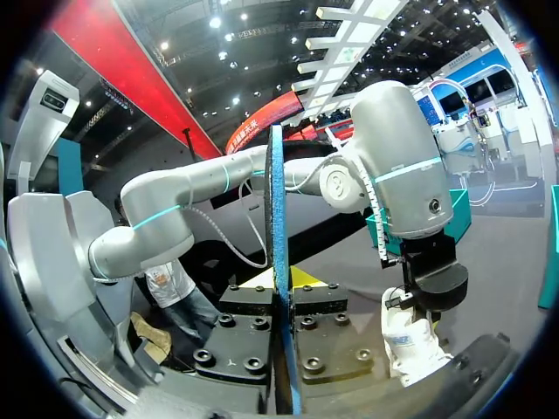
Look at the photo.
- distance camera the spot at pixel (380, 75)
- Approx. 19.2 ft.
- What's the depth of the spot at pixel (315, 123) in this frame?
- Approx. 22.1 ft.
- which one closer to camera, the spot at pixel (276, 89) or the spot at pixel (335, 257)?
- The spot at pixel (335, 257).
- Give me the direct distance from the spot at pixel (199, 228) to the spot at pixel (401, 117).
- Approx. 8.9 ft.
